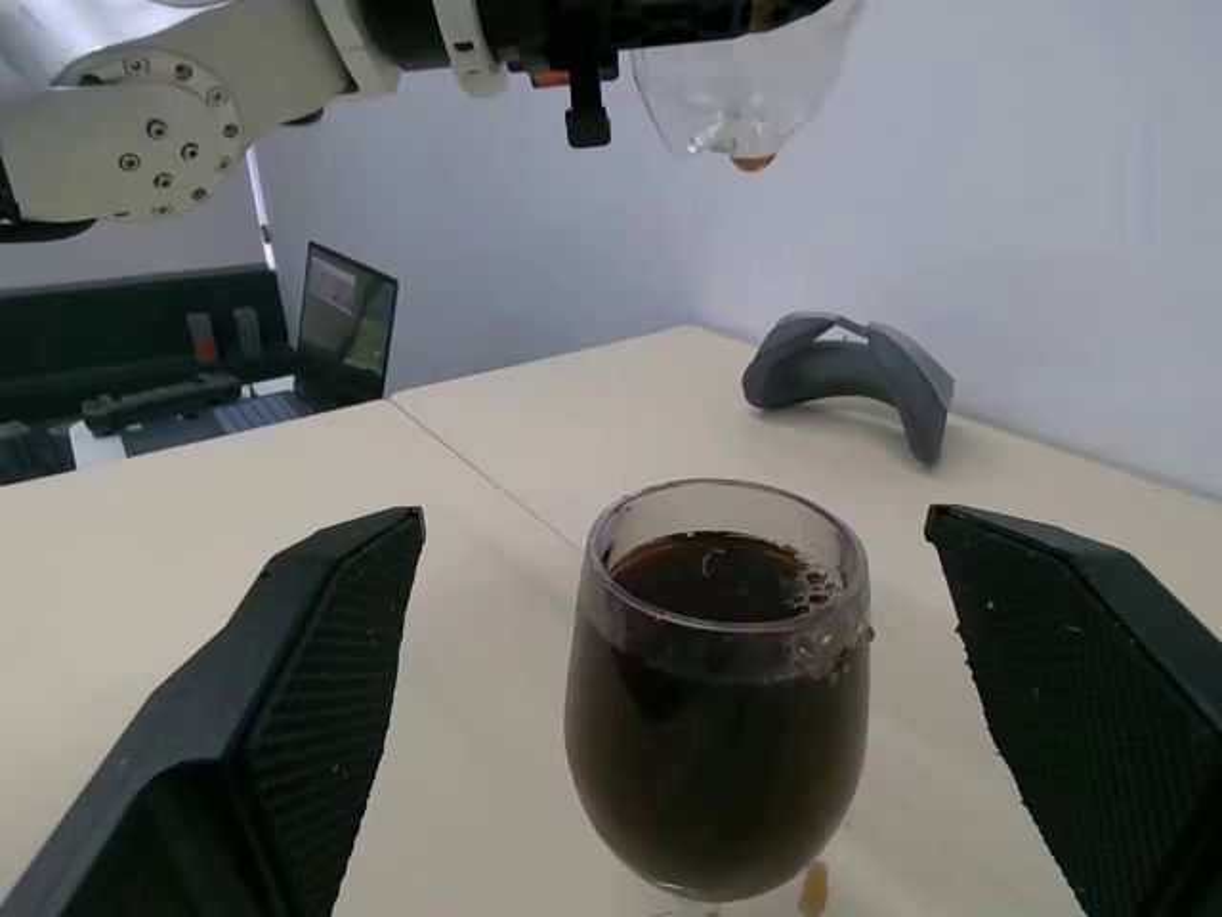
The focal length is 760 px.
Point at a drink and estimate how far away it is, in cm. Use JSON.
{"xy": [715, 763], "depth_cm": 14.6}
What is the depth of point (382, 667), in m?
0.08
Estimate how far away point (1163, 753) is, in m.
0.06
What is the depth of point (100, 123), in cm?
20.5
